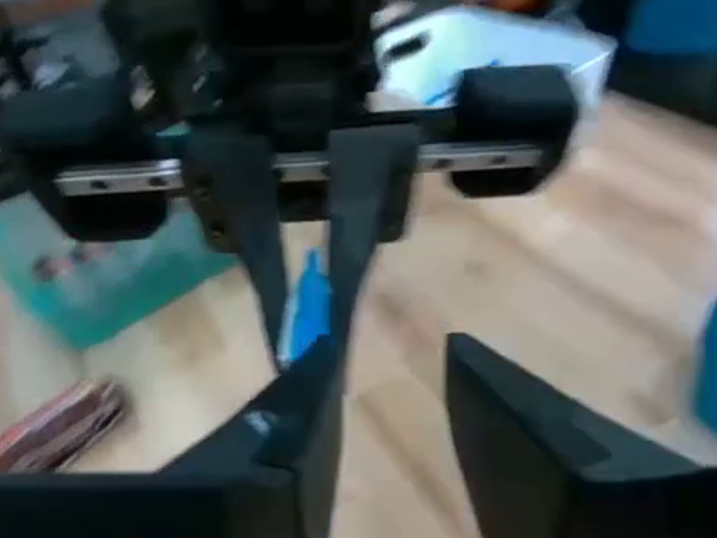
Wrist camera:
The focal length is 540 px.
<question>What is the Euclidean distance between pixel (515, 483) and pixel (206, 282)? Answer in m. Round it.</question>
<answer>0.36</answer>
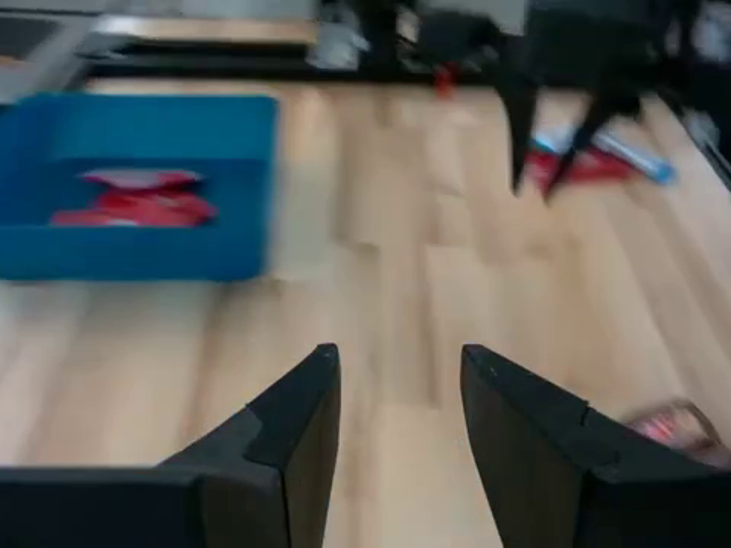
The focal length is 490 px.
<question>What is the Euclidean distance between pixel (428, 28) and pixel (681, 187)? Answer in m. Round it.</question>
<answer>0.36</answer>
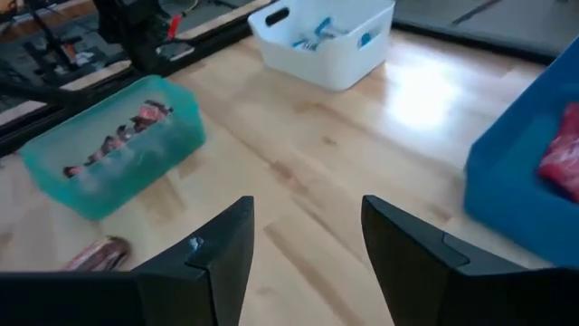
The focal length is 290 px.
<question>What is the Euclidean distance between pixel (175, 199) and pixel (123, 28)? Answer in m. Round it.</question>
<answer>0.33</answer>
